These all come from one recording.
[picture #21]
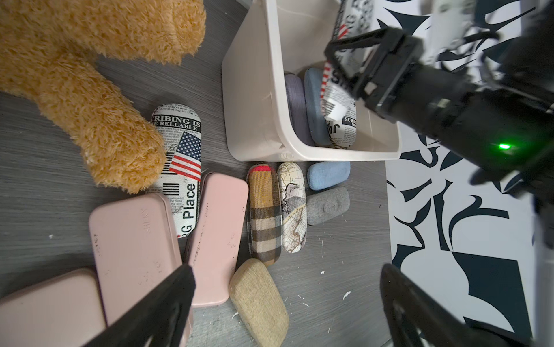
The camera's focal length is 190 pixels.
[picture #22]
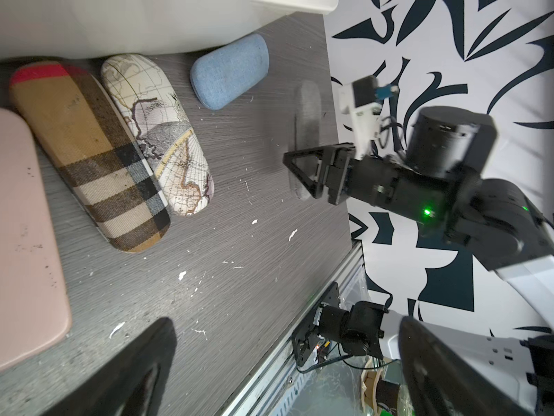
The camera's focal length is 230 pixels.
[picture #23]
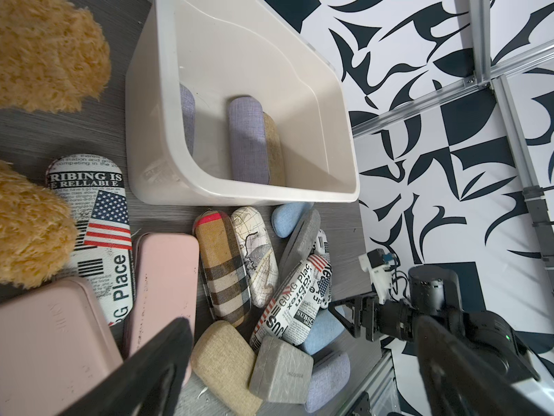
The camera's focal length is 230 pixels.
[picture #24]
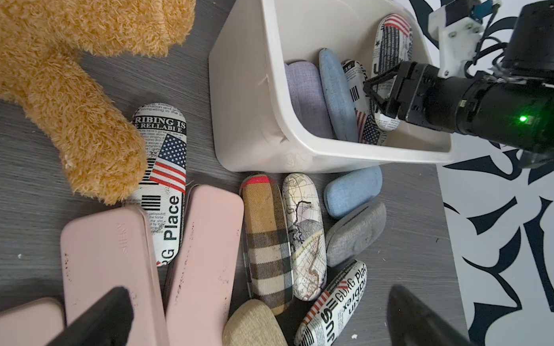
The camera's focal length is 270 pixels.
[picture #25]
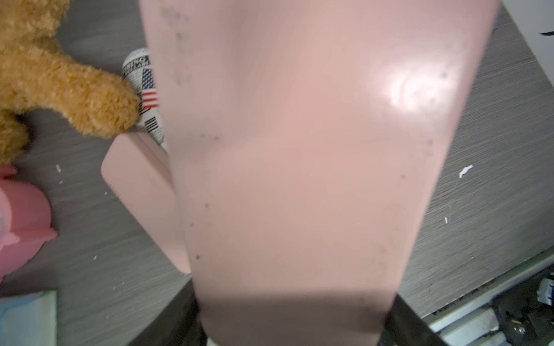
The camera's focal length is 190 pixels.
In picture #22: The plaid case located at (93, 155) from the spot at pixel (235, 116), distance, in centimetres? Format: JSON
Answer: {"estimate_cm": 21.2}
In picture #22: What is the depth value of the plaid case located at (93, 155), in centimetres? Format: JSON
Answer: {"estimate_cm": 18.5}
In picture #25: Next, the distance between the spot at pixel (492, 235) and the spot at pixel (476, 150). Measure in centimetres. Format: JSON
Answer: {"estimate_cm": 13.5}
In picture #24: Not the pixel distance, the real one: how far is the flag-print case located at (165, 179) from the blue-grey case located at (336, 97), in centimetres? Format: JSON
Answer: {"estimate_cm": 25.4}
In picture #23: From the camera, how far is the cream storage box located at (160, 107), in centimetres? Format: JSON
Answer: {"estimate_cm": 17.6}
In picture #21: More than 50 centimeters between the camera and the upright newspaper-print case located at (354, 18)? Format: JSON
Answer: {"estimate": false}
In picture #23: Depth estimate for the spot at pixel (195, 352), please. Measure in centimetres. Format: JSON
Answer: {"estimate_cm": 28.6}
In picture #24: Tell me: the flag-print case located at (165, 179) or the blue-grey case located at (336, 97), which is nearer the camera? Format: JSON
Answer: {"estimate": "flag-print case"}
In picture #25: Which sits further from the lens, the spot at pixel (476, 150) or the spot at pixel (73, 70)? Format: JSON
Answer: {"estimate": "spot at pixel (476, 150)"}
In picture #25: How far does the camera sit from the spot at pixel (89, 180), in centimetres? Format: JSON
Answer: {"estimate_cm": 25.1}
